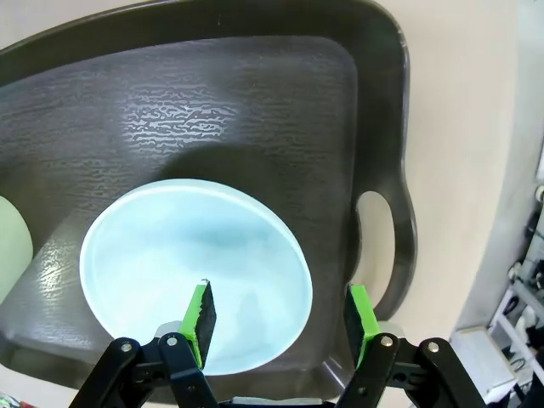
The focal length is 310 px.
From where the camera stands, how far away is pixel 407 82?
0.131 meters

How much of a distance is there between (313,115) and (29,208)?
198 mm

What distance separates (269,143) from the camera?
0.164 meters

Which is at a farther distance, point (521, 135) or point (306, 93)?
point (521, 135)

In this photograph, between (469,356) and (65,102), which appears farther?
(469,356)

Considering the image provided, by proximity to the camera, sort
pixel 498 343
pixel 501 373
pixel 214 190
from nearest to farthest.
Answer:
pixel 214 190 < pixel 501 373 < pixel 498 343

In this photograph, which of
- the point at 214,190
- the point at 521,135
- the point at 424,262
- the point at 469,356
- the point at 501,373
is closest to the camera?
the point at 214,190

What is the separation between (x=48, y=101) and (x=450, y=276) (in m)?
0.313

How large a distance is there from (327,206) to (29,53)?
0.197 metres

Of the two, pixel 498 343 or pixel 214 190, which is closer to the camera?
pixel 214 190

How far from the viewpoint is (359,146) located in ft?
0.545

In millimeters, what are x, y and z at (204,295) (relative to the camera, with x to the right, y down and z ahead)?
(-31, 39, 134)

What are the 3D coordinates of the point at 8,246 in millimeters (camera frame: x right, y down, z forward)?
(-173, 24, 148)

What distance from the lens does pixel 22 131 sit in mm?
147

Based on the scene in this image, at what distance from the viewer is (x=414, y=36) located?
0.473 feet

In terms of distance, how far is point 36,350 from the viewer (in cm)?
23.2

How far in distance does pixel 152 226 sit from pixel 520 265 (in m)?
1.948

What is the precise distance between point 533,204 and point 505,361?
3.115ft

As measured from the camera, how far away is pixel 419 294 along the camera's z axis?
0.732 feet

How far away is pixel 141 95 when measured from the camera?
147 mm

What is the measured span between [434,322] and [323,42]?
24.4 cm

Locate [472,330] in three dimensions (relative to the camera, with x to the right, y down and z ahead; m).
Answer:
(1.289, 0.779, 1.597)

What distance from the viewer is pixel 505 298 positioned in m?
1.504
